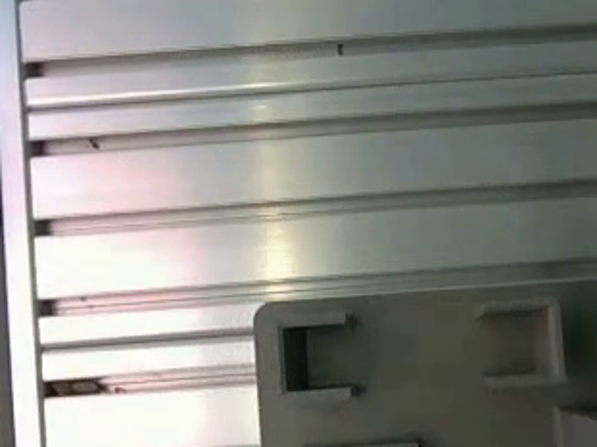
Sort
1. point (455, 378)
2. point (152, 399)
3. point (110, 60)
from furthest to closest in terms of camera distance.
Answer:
point (110, 60) > point (152, 399) > point (455, 378)

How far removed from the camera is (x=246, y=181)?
38.9cm

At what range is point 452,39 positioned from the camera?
1.272 feet

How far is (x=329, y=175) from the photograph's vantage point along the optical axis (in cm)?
38.4

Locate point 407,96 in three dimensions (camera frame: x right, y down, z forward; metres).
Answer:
(0.055, -0.063, 0.386)

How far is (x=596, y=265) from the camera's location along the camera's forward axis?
1.184ft

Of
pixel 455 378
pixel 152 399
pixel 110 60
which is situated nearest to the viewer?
pixel 455 378

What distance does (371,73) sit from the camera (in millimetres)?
390

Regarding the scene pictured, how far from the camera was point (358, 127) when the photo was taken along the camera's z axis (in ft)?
1.268

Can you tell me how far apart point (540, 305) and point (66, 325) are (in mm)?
229

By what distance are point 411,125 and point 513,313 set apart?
0.109 m

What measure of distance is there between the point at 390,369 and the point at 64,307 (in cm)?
16.5

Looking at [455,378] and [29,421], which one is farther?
[29,421]

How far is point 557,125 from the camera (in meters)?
0.373

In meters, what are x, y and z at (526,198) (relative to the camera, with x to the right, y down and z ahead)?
(0.114, -0.013, 0.371)

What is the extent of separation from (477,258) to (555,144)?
6.9 cm

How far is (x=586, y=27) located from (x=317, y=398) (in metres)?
0.229

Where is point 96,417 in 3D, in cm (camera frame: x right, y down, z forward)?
(-9.7, 9.5, 38.0)

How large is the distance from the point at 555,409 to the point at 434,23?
0.201 m

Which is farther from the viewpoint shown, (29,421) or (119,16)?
(119,16)

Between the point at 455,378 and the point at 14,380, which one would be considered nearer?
the point at 455,378

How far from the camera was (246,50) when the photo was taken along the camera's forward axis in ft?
1.310

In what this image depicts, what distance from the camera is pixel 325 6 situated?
1.305 ft
